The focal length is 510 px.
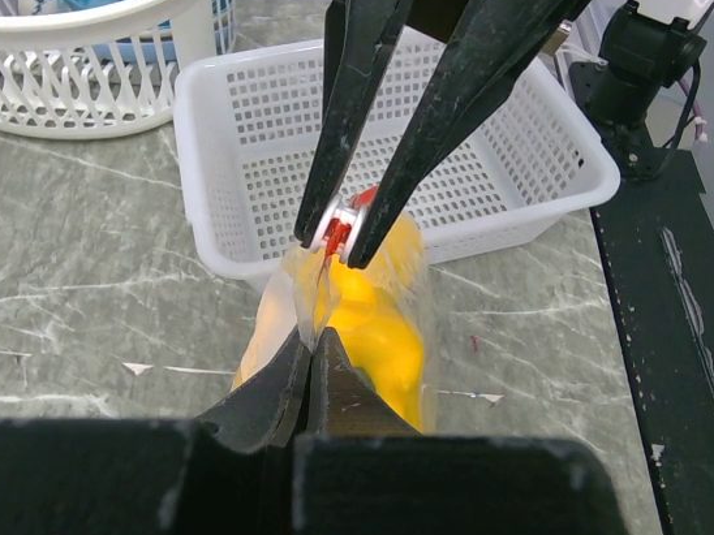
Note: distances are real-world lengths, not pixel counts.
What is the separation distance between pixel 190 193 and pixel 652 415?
412mm

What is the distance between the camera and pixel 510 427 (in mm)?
409

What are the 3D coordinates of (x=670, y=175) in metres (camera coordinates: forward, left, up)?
(0.569, -0.343, 0.101)

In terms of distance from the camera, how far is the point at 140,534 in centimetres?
2.9

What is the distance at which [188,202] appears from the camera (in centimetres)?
39.3

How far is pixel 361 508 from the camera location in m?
0.030

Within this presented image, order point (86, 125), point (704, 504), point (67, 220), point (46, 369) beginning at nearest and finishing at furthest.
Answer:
point (704, 504) < point (46, 369) < point (67, 220) < point (86, 125)

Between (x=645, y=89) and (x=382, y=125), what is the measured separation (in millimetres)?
285

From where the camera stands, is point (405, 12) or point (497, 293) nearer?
point (405, 12)

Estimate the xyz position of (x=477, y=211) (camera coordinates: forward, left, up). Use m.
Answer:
(0.528, -0.123, 0.057)

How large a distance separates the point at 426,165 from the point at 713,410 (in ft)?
1.431

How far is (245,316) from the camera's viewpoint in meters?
0.456

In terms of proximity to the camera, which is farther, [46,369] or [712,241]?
[712,241]

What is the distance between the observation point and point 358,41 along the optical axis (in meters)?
0.104

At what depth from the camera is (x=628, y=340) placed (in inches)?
17.93

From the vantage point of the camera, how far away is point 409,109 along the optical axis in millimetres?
583

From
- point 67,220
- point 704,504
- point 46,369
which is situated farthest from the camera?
point 67,220

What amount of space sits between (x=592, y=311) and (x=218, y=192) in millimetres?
354

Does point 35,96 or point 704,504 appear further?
point 35,96

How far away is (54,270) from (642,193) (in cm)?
60.6

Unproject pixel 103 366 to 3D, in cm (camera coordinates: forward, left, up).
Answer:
(42.4, 21.6, -8.5)

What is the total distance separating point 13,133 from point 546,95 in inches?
23.06

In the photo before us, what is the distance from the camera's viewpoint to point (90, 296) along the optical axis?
18.20 inches
